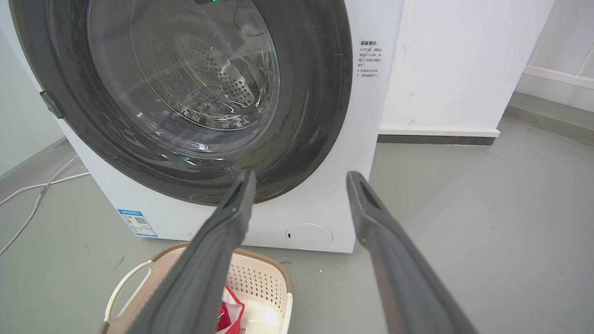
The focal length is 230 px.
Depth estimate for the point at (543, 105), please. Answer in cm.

113.0 cm

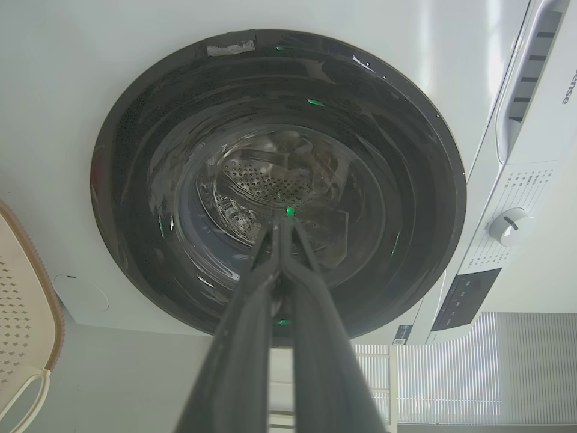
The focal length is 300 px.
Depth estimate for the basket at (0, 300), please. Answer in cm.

42.9 cm

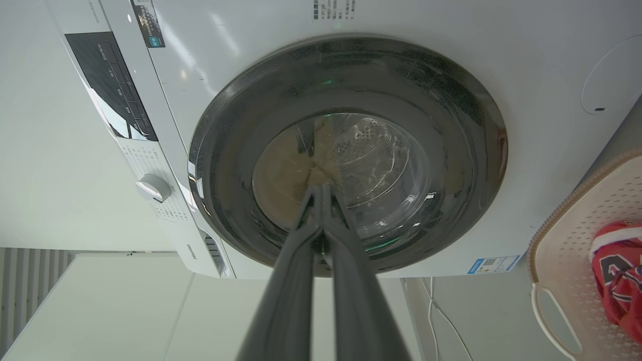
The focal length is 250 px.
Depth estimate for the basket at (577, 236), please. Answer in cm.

40.4 cm

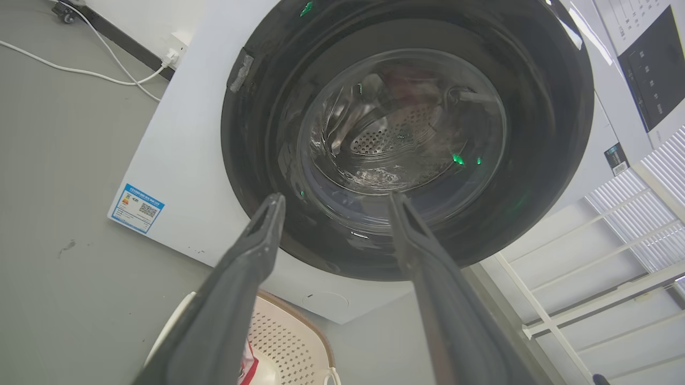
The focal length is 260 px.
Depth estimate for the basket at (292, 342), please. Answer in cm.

53.1 cm

